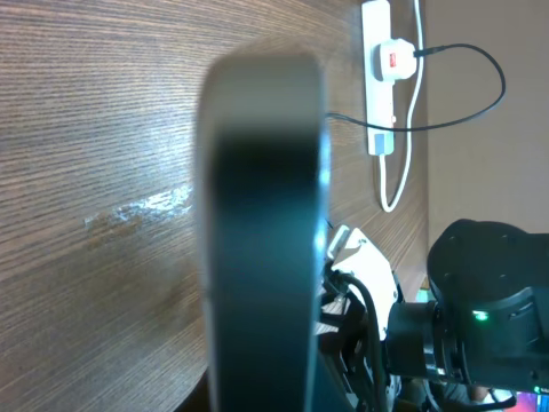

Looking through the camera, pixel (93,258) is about 7.5in away.
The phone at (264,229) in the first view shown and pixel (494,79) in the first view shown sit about 35.2in from each other.
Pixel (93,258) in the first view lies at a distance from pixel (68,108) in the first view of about 3.0in.
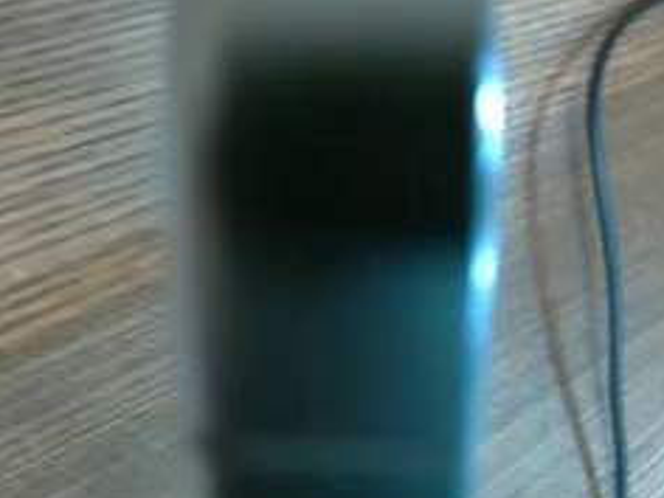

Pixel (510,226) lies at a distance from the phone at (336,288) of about 8.4in.
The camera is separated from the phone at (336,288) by 1.8in.
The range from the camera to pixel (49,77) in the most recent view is 6.6in.
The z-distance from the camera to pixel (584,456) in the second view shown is 11.1in.
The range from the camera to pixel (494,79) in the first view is 30.2in.
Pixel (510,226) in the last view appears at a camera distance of 10.0in.
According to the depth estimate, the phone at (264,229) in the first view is 1.8in from the camera.
